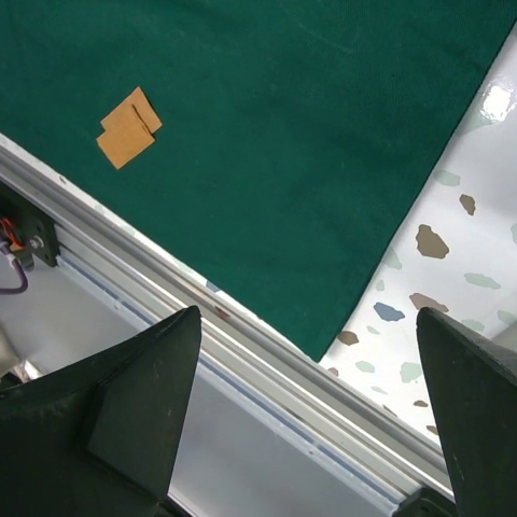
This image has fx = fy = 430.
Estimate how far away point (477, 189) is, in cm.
18.1
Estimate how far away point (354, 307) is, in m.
0.258
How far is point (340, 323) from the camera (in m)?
0.269
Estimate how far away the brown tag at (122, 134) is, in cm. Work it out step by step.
Actual size ≈ 2.9 cm
Edges: (109, 117), (137, 154)
Size in the image = √((137 - 109)² + (154 - 117)²) = 46 px
Distance = focal length × actual size / size in the image = 430 × 2.9 / 46 = 27.1 cm
